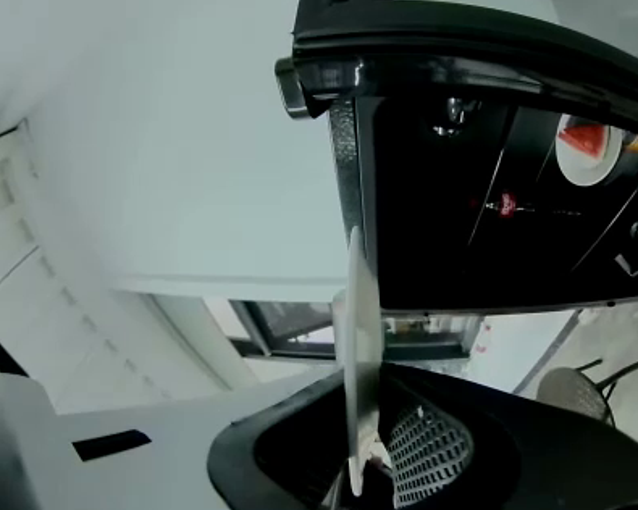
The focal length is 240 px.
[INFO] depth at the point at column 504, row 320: 94 centimeters.
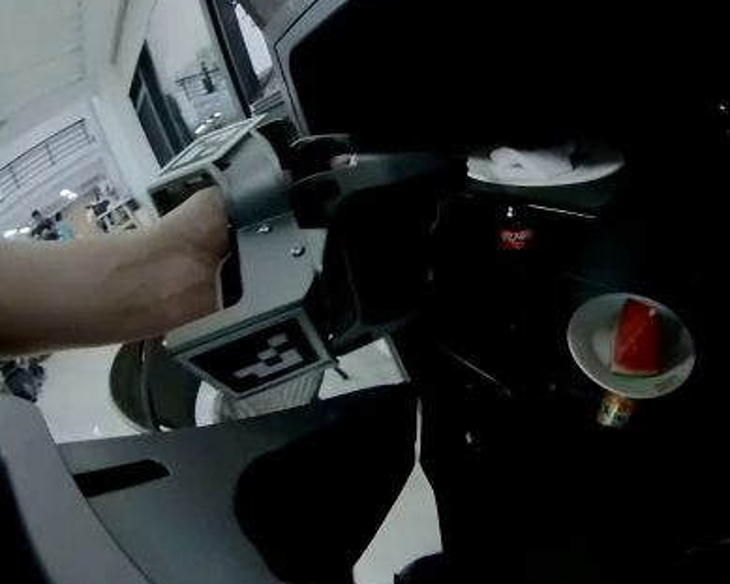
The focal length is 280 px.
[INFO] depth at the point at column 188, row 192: 14 centimeters.
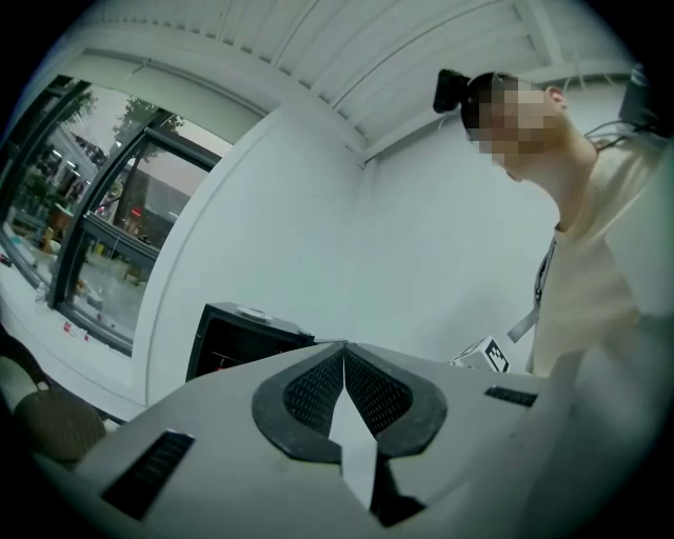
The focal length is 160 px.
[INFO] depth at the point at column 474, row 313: 48 centimeters.
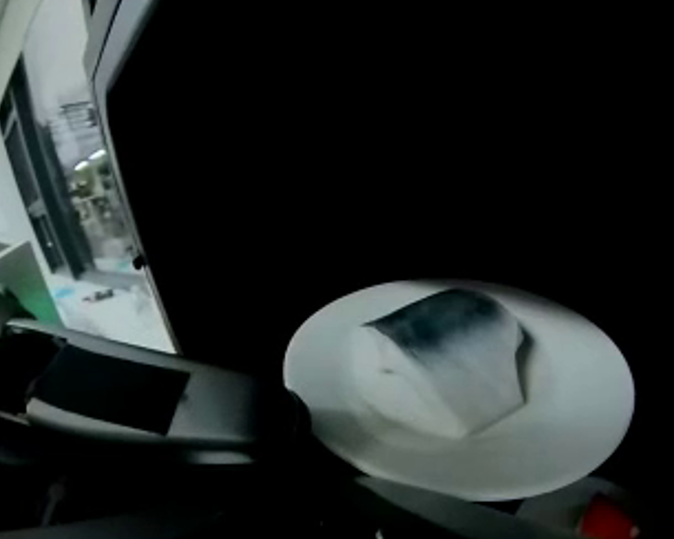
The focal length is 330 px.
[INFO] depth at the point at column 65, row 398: 7 centimeters.
